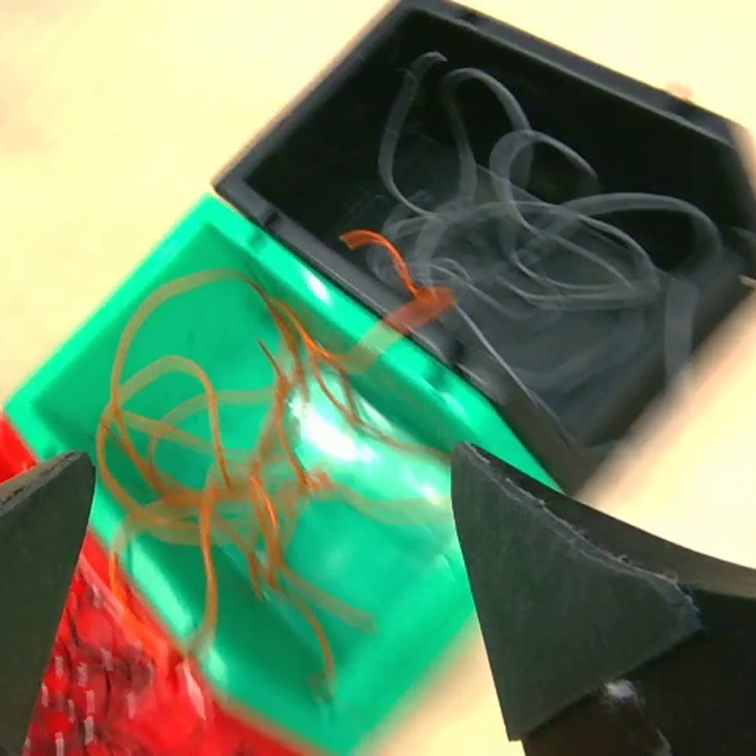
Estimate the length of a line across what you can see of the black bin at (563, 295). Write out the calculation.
Physical span ~ 17.6 cm
Edges: (349, 50), (696, 347)
Span in pixels = sqrt((696 - 349)**2 + (347 - 50)**2) = 457 px
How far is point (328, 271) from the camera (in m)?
0.22
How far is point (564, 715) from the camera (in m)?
0.09
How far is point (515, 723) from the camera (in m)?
0.11
